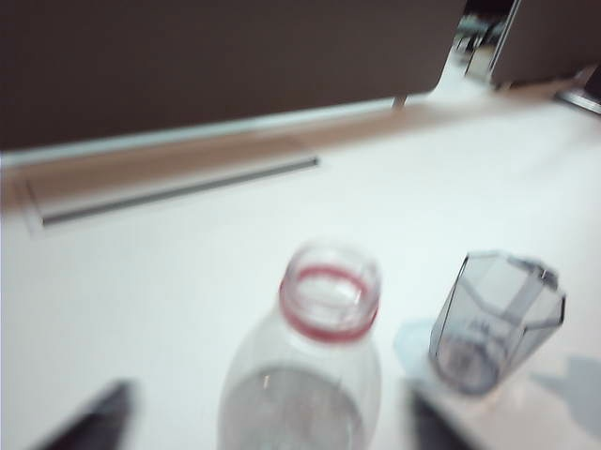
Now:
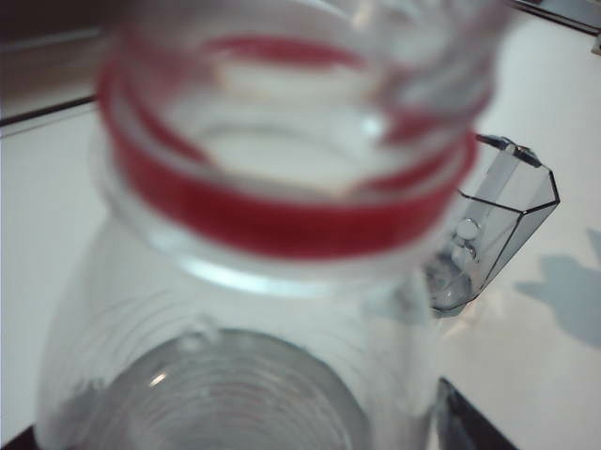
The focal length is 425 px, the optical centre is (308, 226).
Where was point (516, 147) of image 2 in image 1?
[541, 273]
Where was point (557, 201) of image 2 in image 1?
[559, 323]
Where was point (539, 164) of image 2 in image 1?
[556, 289]
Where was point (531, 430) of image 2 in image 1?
out of view
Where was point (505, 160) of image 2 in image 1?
[531, 283]
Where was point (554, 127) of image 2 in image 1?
out of view
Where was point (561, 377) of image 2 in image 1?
out of view
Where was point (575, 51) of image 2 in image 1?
out of view
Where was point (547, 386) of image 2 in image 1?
out of view
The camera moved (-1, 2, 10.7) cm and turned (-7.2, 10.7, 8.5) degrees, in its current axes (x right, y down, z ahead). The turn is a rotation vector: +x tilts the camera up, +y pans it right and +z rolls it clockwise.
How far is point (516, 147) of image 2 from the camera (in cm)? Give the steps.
Same point in image 1: (541, 273)
Lens distortion: small
With the camera's turn undone = (541, 273) rotated by (7.2, -10.7, -8.5) degrees = (446, 191)
Disparity in x = 446 − 516 = -70 px
Pixels from centre = 446 − 308 = 138 px
Depth = (focal length × move right − pixels from centre × move ahead) ÷ disparity = (425 × (-1) − 138 × 10.7) ÷ (-70) = (-425 − 1476.6) ÷ (-70) = -1901.6 ÷ (-70) = 27.2 cm
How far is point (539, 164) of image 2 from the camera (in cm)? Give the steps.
Same point in image 1: (556, 289)
Lens distortion: small
With the camera's turn undone = (556, 289) rotated by (7.2, -10.7, -8.5) degrees = (460, 204)
Disparity in x = 460 − 539 = -79 px
Pixels from centre = 460 − 308 = 152 px
Depth = (focal length × move right − pixels from centre × move ahead) ÷ disparity = (425 × (-1) − 152 × 10.7) ÷ (-79) = (-425 − 1626.4) ÷ (-79) = -2051.4 ÷ (-79) = 26.0 cm
